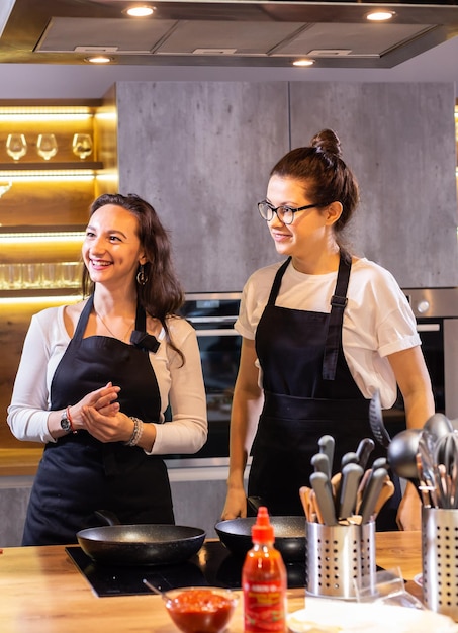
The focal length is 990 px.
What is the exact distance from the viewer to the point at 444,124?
4.26 m

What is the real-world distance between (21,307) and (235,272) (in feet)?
3.64

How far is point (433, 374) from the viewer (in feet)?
13.8

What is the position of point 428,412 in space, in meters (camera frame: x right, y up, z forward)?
(0.49, -0.23, 2.41)

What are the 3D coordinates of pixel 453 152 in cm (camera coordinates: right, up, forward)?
(97, 71, 427)

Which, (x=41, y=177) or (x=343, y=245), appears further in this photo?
(x=41, y=177)

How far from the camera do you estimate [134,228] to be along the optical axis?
8.77 ft

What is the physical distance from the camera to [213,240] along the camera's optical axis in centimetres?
411

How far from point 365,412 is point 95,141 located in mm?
2557

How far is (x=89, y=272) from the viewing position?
264 cm

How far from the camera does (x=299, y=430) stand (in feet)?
8.39

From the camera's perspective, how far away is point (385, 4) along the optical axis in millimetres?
1773

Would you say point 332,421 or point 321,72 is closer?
point 332,421

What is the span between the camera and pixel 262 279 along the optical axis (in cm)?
273

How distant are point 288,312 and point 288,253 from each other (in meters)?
0.17

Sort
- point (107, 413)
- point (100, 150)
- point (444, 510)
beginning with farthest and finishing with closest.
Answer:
point (100, 150), point (107, 413), point (444, 510)

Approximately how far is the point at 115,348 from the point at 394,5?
3.91 ft

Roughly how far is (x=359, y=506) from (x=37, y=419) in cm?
108

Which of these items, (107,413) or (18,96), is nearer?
(107,413)

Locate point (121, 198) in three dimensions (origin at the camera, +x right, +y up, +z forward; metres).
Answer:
(-0.30, 0.33, 2.73)

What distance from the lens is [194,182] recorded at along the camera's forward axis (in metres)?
4.08

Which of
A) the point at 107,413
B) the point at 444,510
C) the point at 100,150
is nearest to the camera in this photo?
the point at 444,510

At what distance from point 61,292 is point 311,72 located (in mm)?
1665
